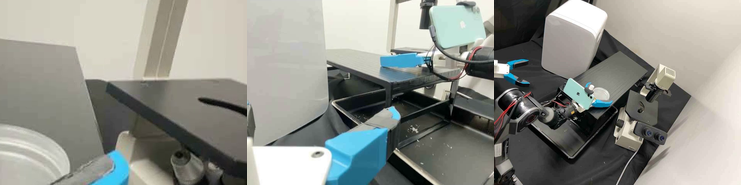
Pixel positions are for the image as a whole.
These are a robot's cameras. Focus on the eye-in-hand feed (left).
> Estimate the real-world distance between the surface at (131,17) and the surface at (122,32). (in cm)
4.7 centimeters
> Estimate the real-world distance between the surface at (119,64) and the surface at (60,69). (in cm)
60.5 centimeters
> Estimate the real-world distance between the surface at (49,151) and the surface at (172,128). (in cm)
10.1 centimeters
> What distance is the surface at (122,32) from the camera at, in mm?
1008 millimeters
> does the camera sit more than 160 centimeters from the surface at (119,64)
nope
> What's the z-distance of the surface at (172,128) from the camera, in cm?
25.3 centimeters
